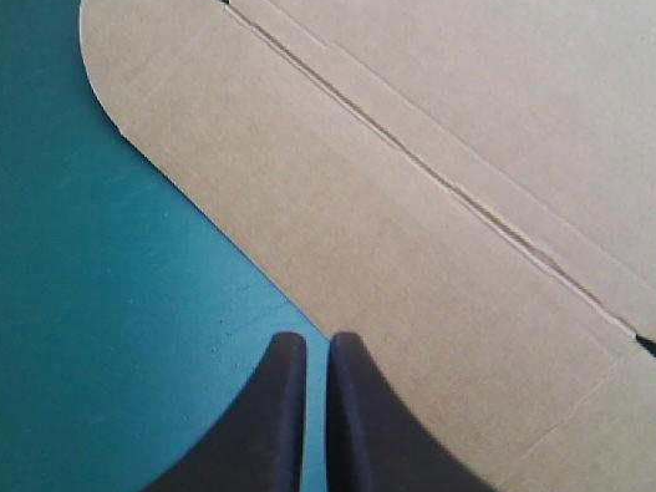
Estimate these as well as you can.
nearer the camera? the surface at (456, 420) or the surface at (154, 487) the surface at (154, 487)
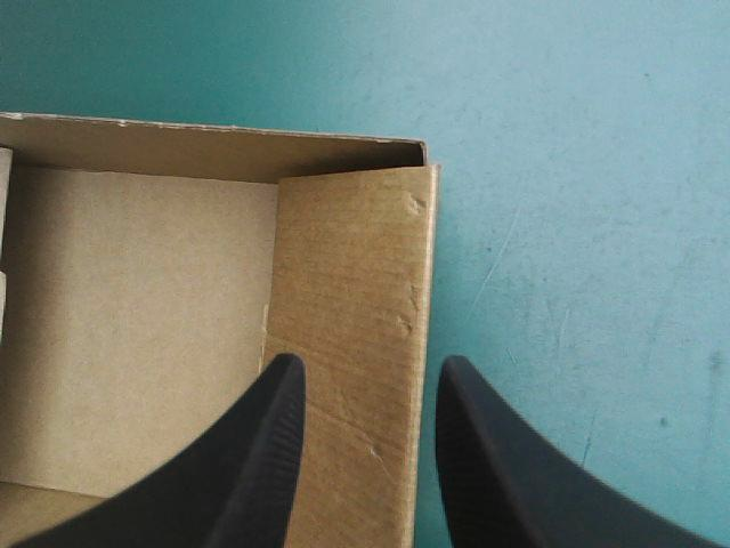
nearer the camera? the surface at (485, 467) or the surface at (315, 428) the surface at (485, 467)
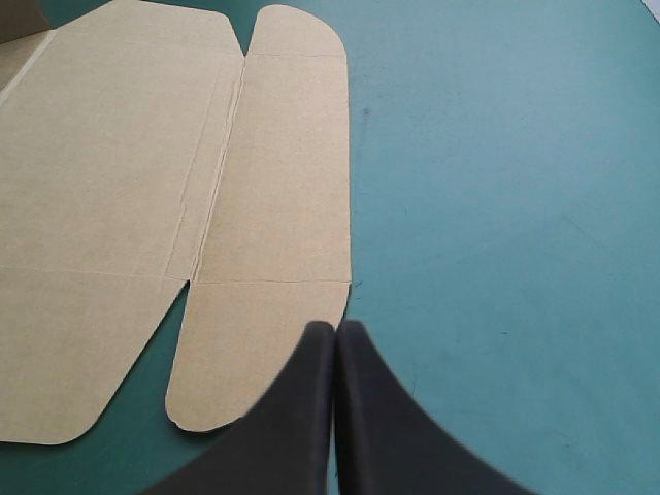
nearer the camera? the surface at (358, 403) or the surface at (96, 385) the surface at (358, 403)
